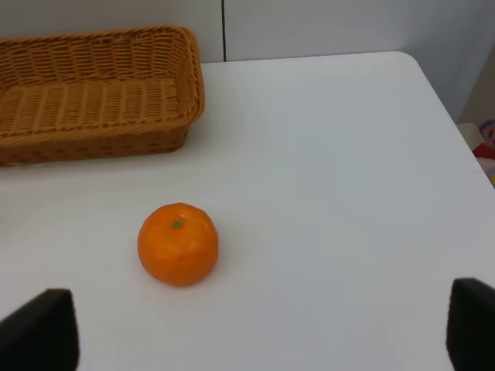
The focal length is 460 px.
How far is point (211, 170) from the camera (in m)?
0.514
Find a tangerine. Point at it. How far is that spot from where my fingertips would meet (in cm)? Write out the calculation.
Where the fingertips would meet: pixel (265, 309), depth ~ 12.0 cm
Tangerine: pixel (178, 243), depth ~ 38.8 cm
Ahead = object depth - fingertip depth = 38.8 - 12.0 = 26.8 cm
Right of the fingertips ~ -6.2 cm
Down from the fingertips ~ 1.5 cm
Distance = sqrt(ahead**2 + right**2 + down**2) = sqrt(26.8**2 + (-6.2)**2 + 1.5**2) = 27.5 cm
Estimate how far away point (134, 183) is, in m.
0.503
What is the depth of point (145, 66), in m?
0.609
